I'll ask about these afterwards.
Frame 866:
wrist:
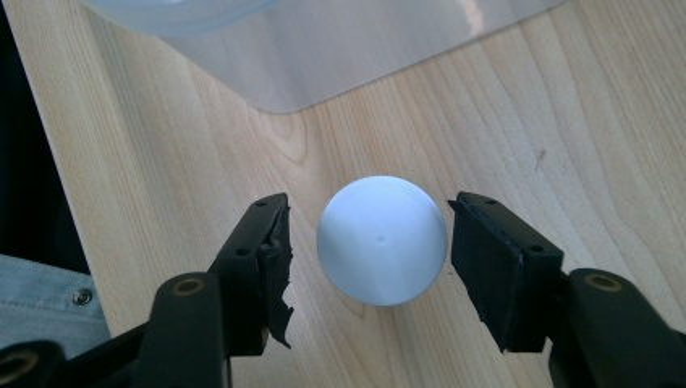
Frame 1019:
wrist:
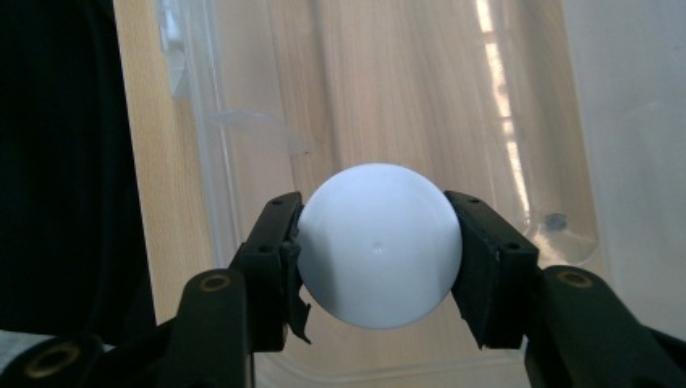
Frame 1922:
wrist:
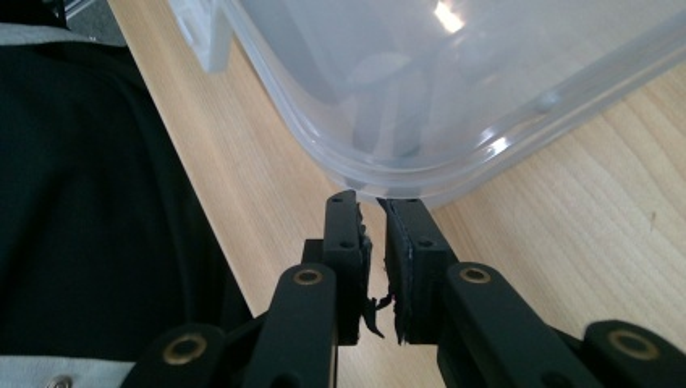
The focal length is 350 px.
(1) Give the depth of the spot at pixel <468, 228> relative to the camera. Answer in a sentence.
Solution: From the viewpoint of this photo, the spot at pixel <468, 228> is 0.199 meters away.
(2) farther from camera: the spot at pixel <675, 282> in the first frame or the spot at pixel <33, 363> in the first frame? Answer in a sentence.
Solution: Seen from the camera, of the spot at pixel <675, 282> in the first frame and the spot at pixel <33, 363> in the first frame the further one is the spot at pixel <675, 282> in the first frame.
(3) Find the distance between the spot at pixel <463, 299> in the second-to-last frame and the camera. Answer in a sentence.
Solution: The z-distance from the camera to the spot at pixel <463, 299> in the second-to-last frame is 0.085 meters.
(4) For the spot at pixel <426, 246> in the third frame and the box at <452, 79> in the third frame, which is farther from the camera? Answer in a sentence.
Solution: When the spot at pixel <426, 246> in the third frame and the box at <452, 79> in the third frame are compared by camera distance, the farther is the box at <452, 79> in the third frame.
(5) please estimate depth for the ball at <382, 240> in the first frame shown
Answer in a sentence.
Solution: The camera sees the ball at <382, 240> in the first frame shown at a depth of 0.108 meters.
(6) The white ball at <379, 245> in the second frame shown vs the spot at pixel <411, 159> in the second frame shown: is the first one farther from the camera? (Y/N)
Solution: N
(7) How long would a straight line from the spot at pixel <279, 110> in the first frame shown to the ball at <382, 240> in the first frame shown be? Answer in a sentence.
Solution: The spot at pixel <279, 110> in the first frame shown and the ball at <382, 240> in the first frame shown are 0.086 meters apart.
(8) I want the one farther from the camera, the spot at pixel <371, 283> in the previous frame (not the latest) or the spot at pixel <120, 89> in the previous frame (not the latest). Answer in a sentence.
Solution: In terms of distance to the camera, between the spot at pixel <371, 283> in the previous frame (not the latest) and the spot at pixel <120, 89> in the previous frame (not the latest) the larger belongs to the spot at pixel <120, 89> in the previous frame (not the latest).
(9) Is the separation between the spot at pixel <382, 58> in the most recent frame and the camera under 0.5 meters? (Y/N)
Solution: Y
